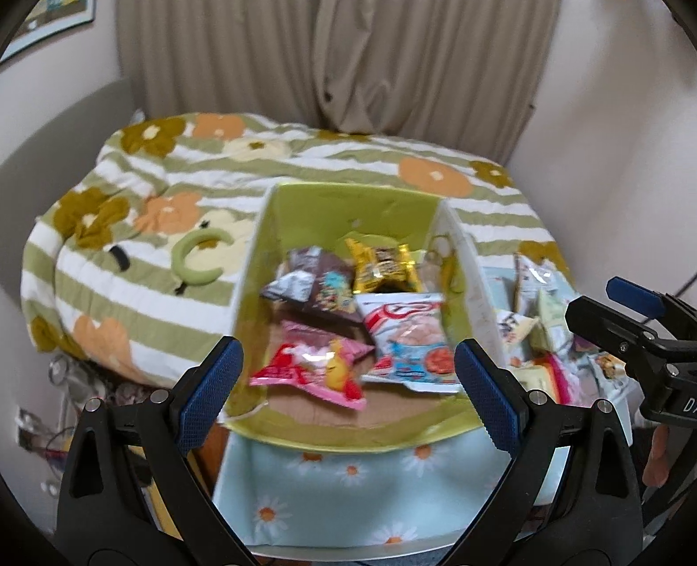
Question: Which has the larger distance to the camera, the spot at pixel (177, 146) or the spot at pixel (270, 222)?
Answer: spot at pixel (177, 146)

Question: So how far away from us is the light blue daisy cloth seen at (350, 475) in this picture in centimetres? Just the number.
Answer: 26.3

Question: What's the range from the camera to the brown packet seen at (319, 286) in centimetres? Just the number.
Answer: 32.7

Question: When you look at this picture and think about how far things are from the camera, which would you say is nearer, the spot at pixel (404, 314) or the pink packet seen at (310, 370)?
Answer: pink packet seen at (310, 370)

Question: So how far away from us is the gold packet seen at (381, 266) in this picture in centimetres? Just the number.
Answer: 37.3

